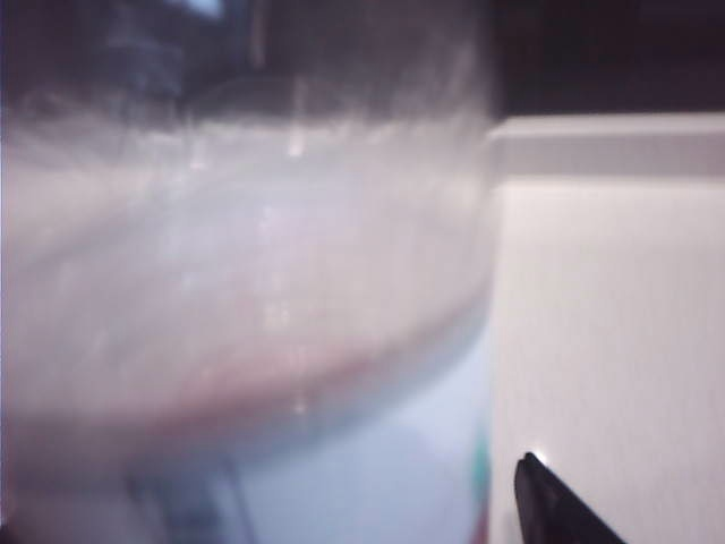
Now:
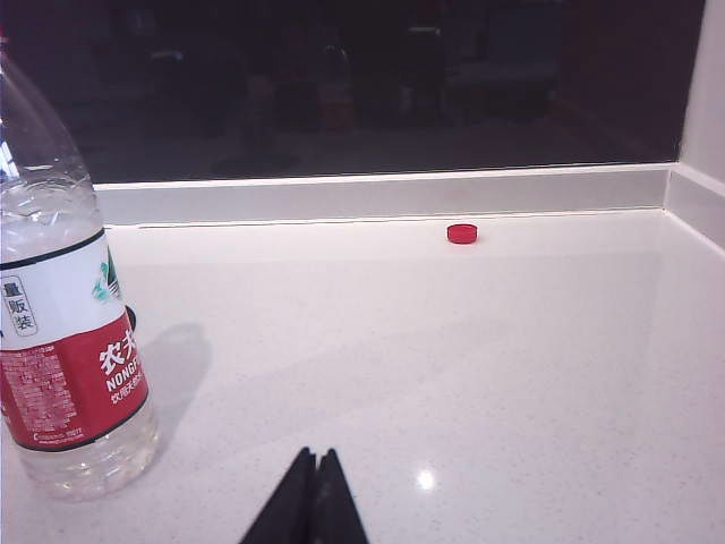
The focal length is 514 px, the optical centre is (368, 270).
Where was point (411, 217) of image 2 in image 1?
[685, 187]
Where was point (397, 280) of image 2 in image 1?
out of view
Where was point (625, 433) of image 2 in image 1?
out of view
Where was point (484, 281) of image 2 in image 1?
out of view
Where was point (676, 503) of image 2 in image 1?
out of view
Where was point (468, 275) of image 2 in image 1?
out of view
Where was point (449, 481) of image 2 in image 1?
out of view
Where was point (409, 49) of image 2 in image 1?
out of view
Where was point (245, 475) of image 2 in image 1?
out of view
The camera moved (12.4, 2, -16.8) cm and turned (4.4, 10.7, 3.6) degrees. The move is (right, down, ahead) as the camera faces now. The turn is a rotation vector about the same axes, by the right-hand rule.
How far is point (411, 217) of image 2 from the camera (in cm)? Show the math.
In image 1: (685, 187)
Lens distortion: small
Without the rotation = (685, 187) rotated by (-4.4, -10.7, -3.6) degrees = (559, 218)
Parallax in x = 559 - 411 = 148 px
Pixels from centre = 559 - 368 = 191 px
Depth = (focal length * move right - pixels from centre * move ahead) / parallax = (514 * 12.4 - 191 * (-16.8)) / 148 = (6373.6 - (-3208.8)) / 148 = 9582.4 / 148 = 64.7 cm
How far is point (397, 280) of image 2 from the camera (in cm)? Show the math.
In image 1: out of view, so can't triangulate
Depth by eye ≈ 48.5 cm
